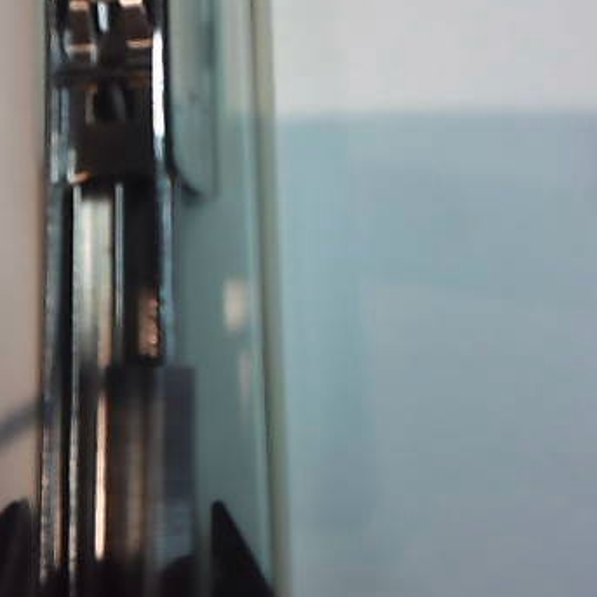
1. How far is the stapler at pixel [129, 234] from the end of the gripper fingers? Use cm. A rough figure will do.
Looks like 3 centimeters.
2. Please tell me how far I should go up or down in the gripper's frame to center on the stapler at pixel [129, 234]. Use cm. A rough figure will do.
Go 3 centimeters up.
